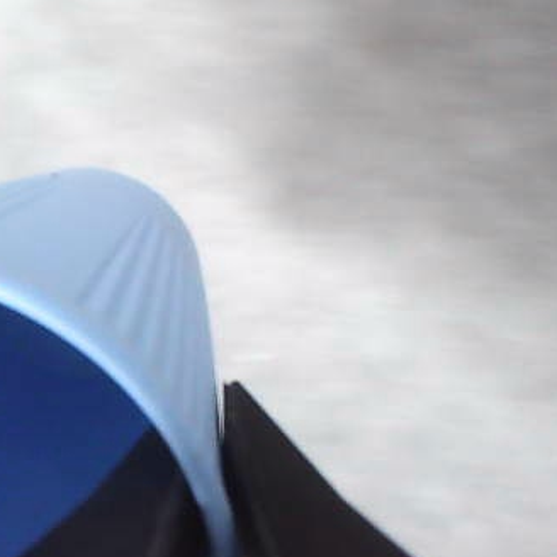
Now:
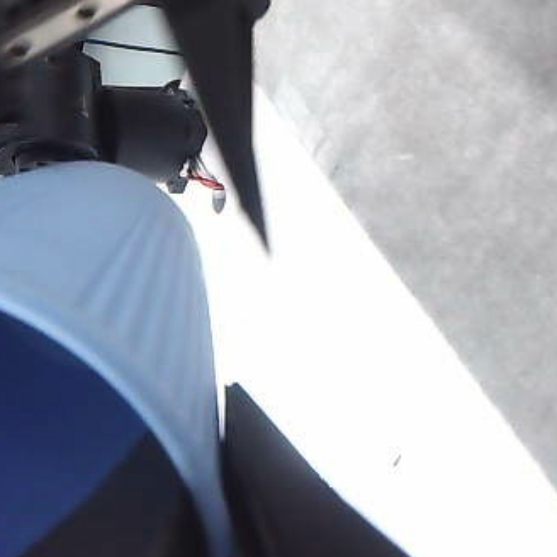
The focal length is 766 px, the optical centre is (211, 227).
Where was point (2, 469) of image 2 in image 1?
moved
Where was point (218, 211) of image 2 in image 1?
out of view
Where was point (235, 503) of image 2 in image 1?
on the gripper
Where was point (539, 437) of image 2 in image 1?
hidden
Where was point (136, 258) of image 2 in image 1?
moved
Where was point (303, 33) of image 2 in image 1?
out of view
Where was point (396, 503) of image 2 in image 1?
hidden
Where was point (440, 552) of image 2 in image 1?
out of view
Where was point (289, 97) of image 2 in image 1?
out of view
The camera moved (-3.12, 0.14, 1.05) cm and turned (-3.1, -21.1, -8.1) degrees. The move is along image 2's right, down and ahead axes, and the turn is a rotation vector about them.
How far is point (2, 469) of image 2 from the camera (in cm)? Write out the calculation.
Match in image 1: it moved, so can't triangulate
Depth ~ 15.7 cm
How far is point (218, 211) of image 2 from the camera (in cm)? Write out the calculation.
Match in image 1: out of view, so can't triangulate
Depth ~ 48.5 cm
